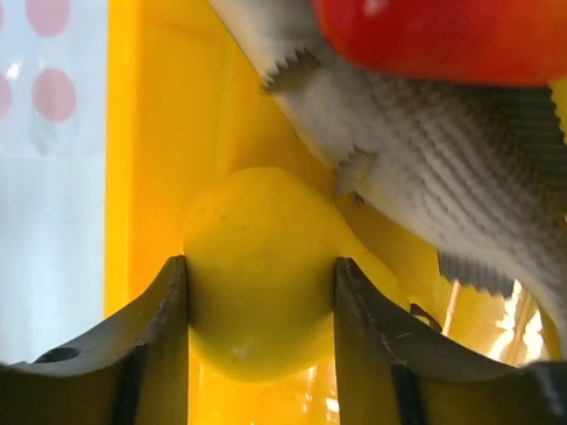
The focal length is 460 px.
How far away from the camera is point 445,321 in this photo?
189mm

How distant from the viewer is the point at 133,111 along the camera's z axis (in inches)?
6.06

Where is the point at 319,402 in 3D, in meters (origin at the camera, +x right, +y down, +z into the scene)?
(0.017, 0.088, 0.207)

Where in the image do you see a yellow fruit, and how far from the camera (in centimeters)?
[260, 302], 13.5 centimeters

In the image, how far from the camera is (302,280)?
0.138 metres

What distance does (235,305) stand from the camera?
13.5 centimetres

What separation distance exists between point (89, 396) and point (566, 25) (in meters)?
0.123

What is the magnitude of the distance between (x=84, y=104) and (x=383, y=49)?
0.175 metres

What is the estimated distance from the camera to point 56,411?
0.051 metres

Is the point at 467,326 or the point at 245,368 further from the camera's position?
the point at 467,326

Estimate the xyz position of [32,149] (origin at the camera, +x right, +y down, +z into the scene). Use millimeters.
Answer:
(-135, -34, 244)

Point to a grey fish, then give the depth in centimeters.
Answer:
(434, 150), 15.3 centimeters

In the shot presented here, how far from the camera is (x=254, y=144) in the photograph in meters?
0.199

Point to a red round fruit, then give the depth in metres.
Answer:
(470, 12), 0.104 metres

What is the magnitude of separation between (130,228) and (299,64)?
3.14 inches

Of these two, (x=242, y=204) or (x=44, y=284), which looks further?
(x=44, y=284)

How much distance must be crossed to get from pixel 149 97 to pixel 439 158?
0.325 ft

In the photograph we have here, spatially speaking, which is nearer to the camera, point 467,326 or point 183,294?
point 183,294

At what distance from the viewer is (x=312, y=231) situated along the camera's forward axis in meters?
0.145

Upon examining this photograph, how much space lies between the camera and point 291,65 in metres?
0.146
